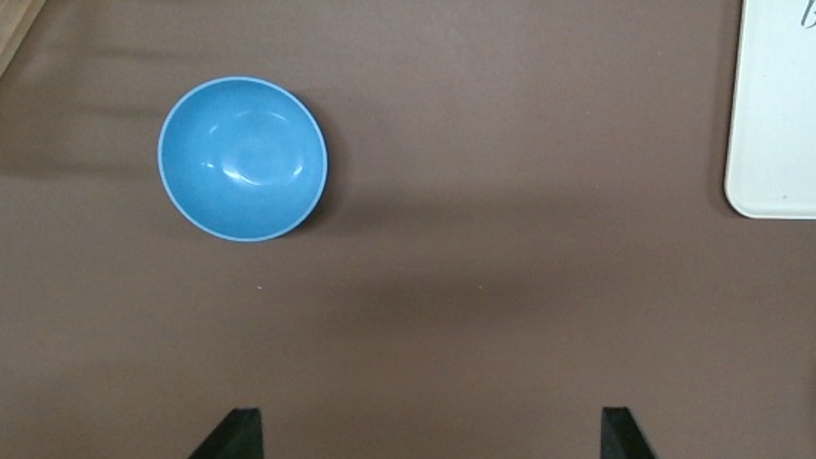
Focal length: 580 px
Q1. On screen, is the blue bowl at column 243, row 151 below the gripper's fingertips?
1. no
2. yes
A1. 1

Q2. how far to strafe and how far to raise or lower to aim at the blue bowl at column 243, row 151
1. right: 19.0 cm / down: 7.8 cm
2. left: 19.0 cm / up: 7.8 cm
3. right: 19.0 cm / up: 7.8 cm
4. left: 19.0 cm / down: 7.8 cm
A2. 2

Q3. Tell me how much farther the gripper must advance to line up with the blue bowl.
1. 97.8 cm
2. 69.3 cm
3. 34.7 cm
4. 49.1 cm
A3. 3

